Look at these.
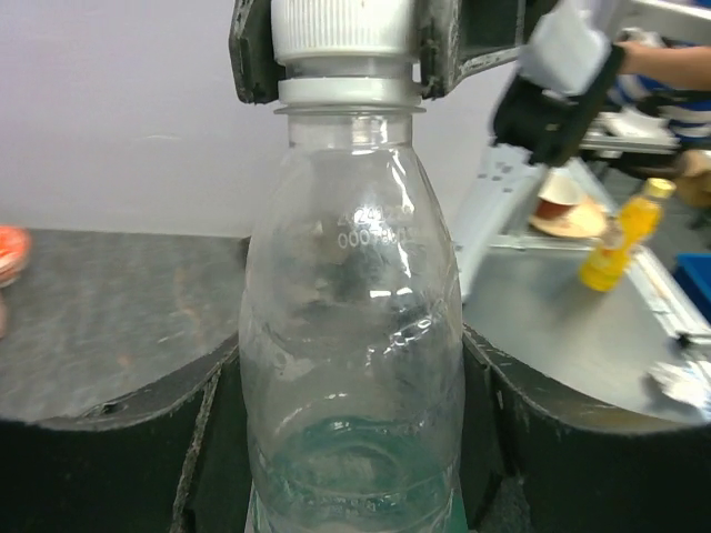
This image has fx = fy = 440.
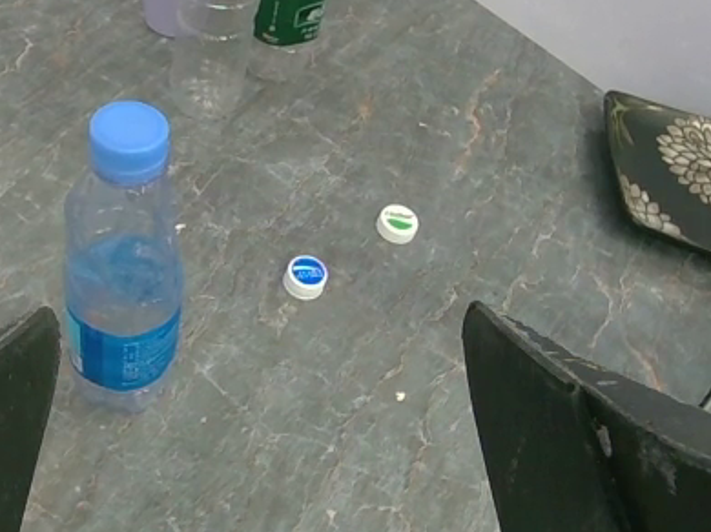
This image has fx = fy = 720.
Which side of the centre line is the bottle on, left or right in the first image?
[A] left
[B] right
B

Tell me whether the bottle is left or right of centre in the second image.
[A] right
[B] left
B

